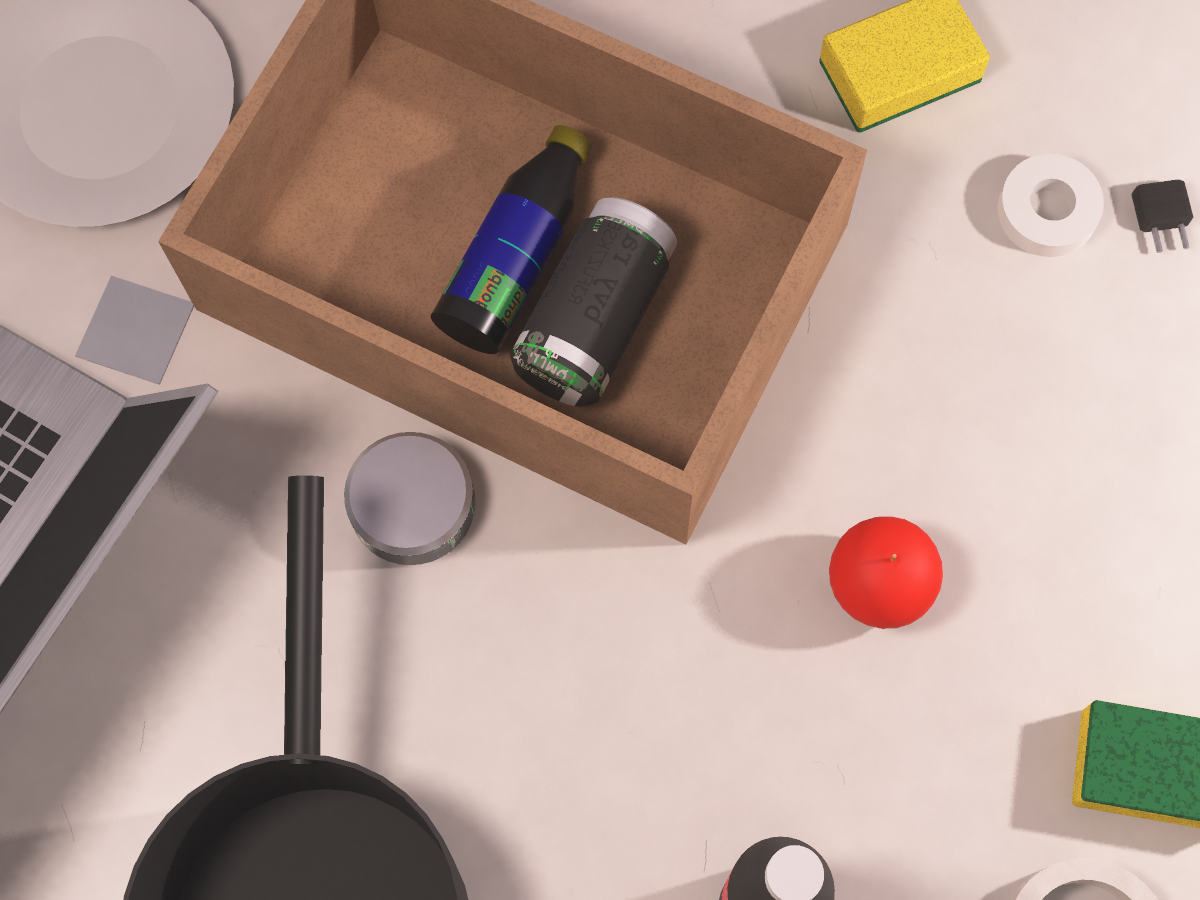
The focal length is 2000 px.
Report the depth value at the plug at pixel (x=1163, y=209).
Looking through the camera, the plug at pixel (x=1163, y=209) is about 4.6 feet away.

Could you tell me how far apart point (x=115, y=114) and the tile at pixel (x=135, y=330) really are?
Point (x=115, y=114) and the tile at pixel (x=135, y=330) are 0.5 feet apart.

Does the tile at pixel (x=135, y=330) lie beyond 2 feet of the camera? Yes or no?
yes

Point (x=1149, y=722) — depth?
From the viewpoint of this photo, point (x=1149, y=722) is 4.2 feet away.

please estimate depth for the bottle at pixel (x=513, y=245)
The z-distance from the camera to the bottle at pixel (x=513, y=245) is 4.4 feet.

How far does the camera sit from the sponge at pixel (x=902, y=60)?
The distance from the camera to the sponge at pixel (x=902, y=60) is 4.6 feet.

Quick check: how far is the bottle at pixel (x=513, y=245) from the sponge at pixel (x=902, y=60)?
Between the bottle at pixel (x=513, y=245) and the sponge at pixel (x=902, y=60), the distance is 1.0 feet.

